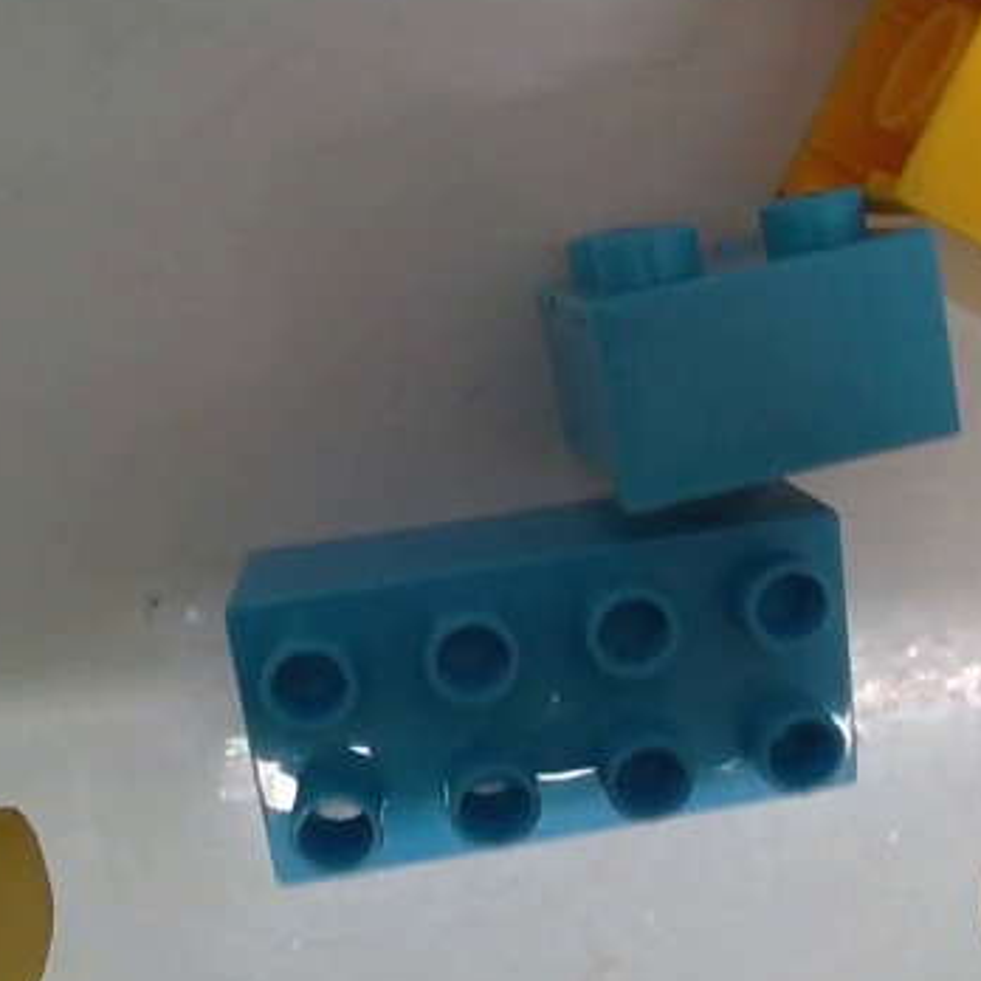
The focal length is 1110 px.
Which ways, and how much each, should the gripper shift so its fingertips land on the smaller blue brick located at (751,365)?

Right: 0.020 m, up: 0.037 m and forward: 0.022 m.

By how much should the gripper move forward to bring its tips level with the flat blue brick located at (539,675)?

0.022 m.

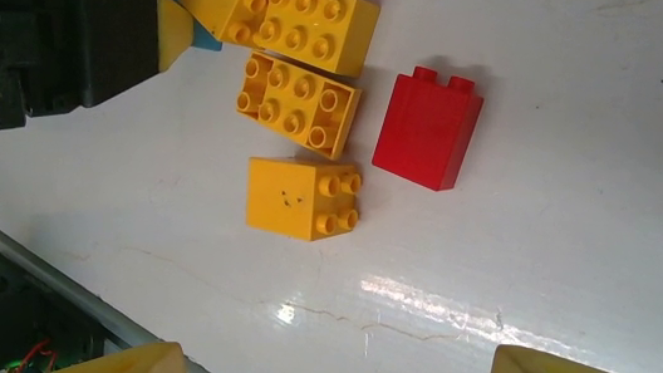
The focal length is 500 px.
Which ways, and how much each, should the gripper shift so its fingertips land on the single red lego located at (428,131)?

Right: 0.034 m, up: 0.009 m and forward: 0.110 m.

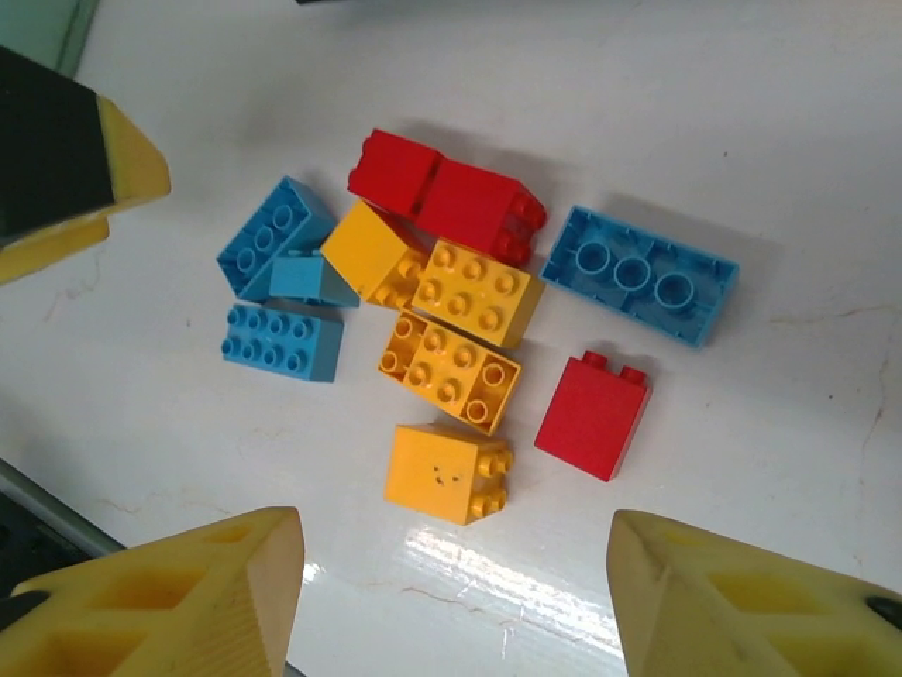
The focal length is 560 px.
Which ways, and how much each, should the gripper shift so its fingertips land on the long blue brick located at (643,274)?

Right: 0.070 m, up: 0.001 m and forward: 0.125 m.

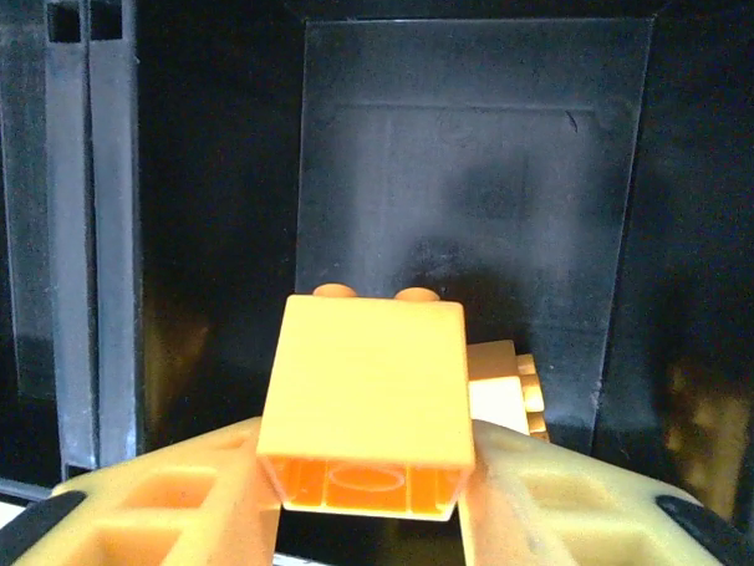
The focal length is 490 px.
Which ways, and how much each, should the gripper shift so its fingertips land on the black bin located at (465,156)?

Right: 0.028 m, up: 0.037 m and forward: 0.075 m.

